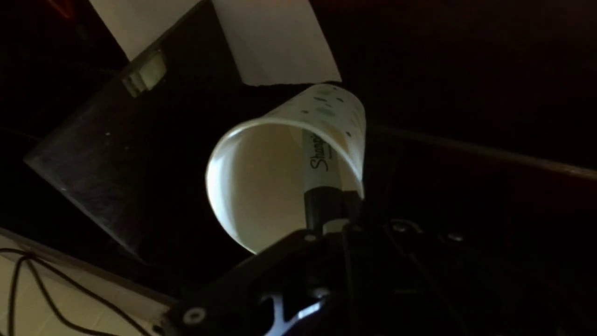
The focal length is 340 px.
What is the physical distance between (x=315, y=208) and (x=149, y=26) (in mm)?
368

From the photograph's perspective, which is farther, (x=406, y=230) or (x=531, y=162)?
(x=531, y=162)

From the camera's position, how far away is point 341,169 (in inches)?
7.02

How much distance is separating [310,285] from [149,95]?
243 mm

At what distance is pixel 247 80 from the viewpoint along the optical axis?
41.8cm

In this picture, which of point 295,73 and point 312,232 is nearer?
point 312,232

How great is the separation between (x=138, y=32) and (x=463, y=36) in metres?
0.37

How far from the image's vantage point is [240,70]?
1.346 ft

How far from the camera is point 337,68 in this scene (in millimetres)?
358

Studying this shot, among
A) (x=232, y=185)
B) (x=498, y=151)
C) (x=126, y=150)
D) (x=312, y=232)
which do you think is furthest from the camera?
(x=498, y=151)

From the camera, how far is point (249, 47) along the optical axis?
37.8 cm

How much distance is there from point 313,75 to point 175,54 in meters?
0.14

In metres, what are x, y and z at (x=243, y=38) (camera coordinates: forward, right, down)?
(0.370, -0.062, -0.143)

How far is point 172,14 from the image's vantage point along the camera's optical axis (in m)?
0.38

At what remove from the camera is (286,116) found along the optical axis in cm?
16.6

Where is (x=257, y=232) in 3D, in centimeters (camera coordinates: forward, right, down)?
(20.1, -2.5, 3.6)

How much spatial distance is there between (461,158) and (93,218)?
1.191ft

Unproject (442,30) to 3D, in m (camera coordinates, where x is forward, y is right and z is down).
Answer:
(0.288, 0.120, -0.118)

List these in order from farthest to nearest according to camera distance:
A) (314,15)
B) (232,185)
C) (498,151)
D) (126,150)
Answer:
(498,151), (314,15), (126,150), (232,185)

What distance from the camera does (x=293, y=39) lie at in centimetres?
34.9

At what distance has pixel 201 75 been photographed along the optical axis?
0.35 meters

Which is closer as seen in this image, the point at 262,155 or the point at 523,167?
the point at 262,155

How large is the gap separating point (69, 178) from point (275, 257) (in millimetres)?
206
